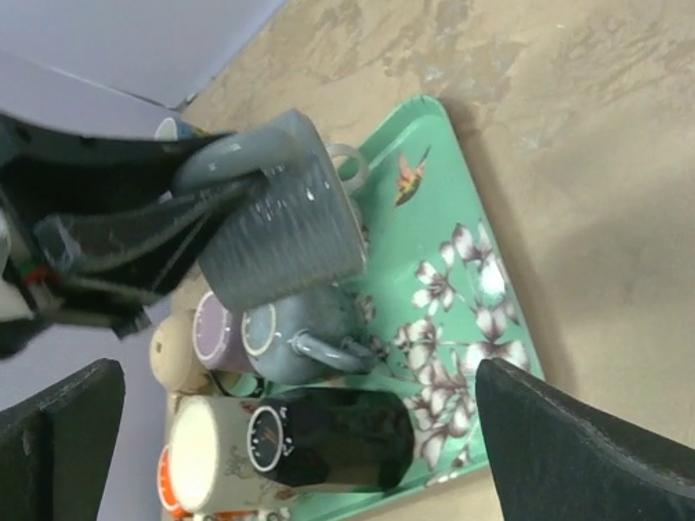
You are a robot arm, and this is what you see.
1. If a push sent the cream mug seen at (219, 485) sliding toward the black mug seen at (332, 441), which direction would it head from the camera's viewpoint, right or left?
right
2. If the black mug seen at (332, 441) should be pushed toward the cream mug seen at (219, 485), do the fingers go on its right or left side in the camera image?
right
